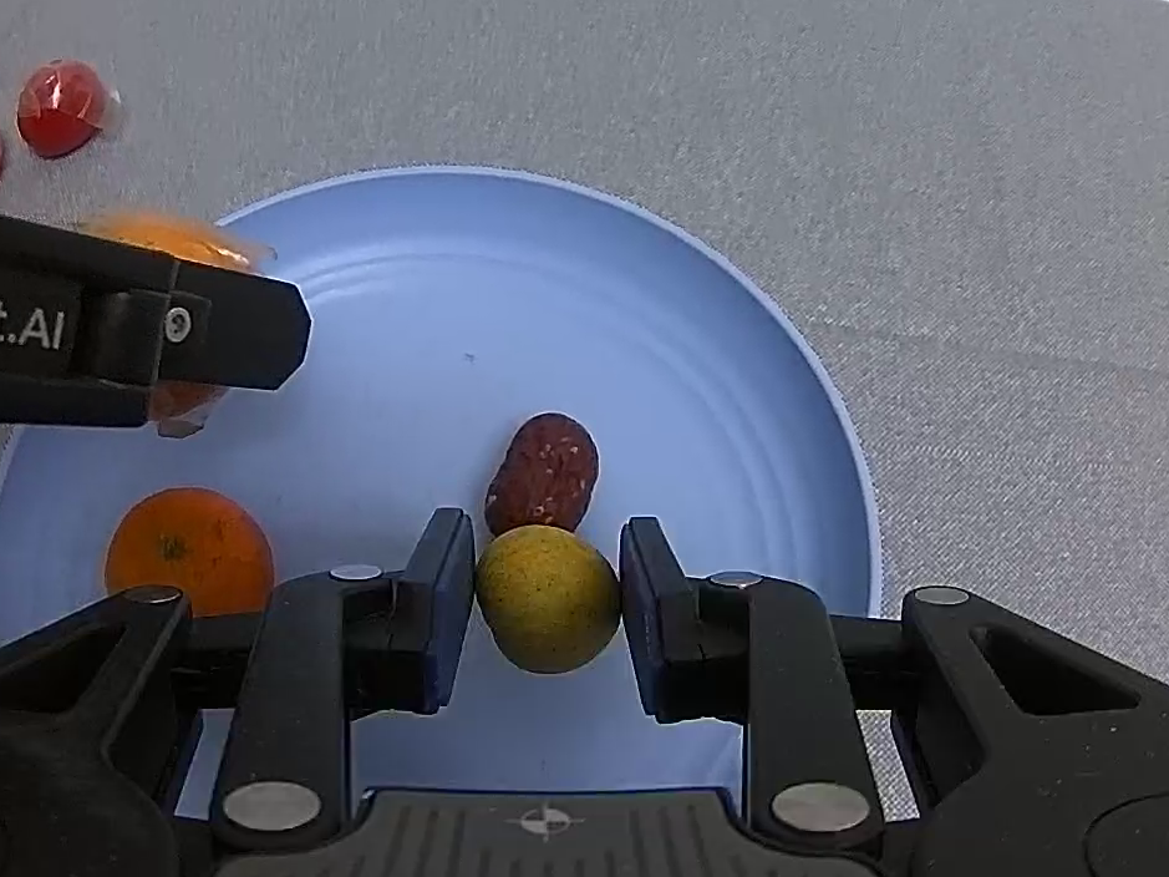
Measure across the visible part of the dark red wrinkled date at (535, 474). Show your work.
Real span ≈ 2.3 cm
Edge pixels: (492, 474), (599, 474)
Span in the image = 599 - 492 = 107 px
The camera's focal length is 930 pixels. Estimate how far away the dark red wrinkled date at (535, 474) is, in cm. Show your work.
Depth = focal length × real span / span in the image = 930 × 2.3 / 107 = 20.0 cm
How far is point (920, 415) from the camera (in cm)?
22.7
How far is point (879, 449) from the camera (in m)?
0.222
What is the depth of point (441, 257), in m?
0.245
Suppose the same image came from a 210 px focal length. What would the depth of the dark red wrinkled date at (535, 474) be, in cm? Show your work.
Depth = focal length × real span / span in the image = 210 × 2.3 / 107 = 4.5 cm
